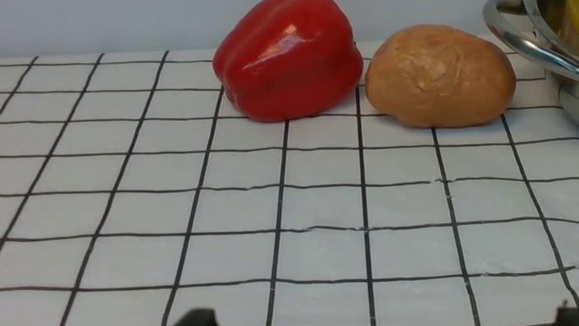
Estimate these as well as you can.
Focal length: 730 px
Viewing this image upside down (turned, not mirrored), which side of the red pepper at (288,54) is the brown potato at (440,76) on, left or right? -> left
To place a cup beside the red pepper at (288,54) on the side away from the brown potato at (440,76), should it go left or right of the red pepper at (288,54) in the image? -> left
